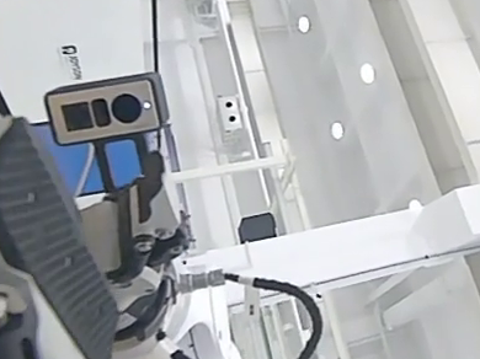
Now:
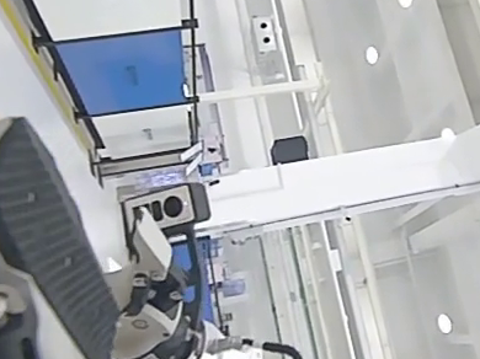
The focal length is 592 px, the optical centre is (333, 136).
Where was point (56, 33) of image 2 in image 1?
[22, 116]
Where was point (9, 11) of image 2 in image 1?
out of view
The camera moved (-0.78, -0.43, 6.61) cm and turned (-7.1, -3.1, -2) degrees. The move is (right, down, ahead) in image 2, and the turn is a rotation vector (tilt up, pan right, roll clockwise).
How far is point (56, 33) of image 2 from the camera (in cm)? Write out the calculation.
Same point in image 1: (22, 116)
Lens distortion: too large to triangulate
Depth ≈ 423.5 cm
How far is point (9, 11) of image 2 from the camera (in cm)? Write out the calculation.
Same point in image 1: out of view, so can't triangulate
Depth ≈ 361.8 cm
